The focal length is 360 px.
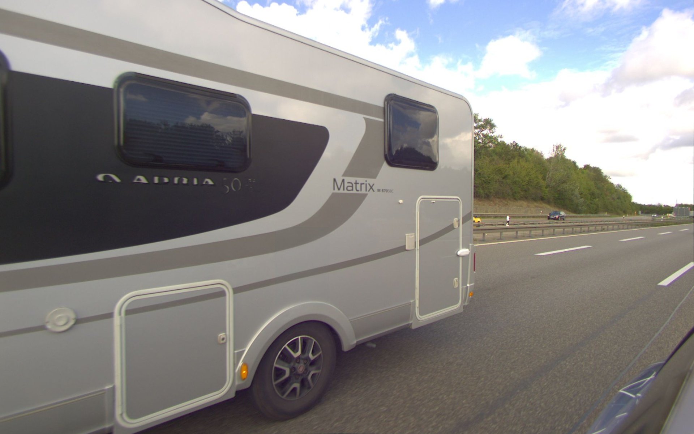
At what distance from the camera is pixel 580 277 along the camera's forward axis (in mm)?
8122

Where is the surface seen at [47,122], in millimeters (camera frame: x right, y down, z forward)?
(-1432, -424, 1740)

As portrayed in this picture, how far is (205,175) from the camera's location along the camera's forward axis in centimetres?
209

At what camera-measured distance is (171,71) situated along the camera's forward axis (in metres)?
1.96

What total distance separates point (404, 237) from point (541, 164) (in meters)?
88.2

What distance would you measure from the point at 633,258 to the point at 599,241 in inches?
291

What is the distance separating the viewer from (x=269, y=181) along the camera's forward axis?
242 cm

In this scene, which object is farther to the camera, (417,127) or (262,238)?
(417,127)

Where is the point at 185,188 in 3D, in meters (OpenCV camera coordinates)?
(-0.88, -0.13, 2.02)

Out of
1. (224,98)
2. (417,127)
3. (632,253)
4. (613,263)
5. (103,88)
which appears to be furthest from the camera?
(632,253)

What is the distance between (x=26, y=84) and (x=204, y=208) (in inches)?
37.8

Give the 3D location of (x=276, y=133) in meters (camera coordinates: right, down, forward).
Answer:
(-0.46, -0.53, 2.51)

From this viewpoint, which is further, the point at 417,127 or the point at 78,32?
the point at 417,127

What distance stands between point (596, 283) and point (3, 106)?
924 cm

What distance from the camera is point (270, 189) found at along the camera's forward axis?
2385 millimetres

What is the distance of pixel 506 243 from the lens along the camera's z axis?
16.9 m

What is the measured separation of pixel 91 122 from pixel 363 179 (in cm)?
186

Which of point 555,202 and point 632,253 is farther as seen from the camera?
point 555,202

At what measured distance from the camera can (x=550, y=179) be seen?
253ft

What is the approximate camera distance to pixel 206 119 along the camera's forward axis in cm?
209

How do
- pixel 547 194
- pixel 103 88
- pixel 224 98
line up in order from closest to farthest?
pixel 103 88, pixel 224 98, pixel 547 194

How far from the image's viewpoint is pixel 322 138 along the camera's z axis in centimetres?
268

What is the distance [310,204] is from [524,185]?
73.4 metres
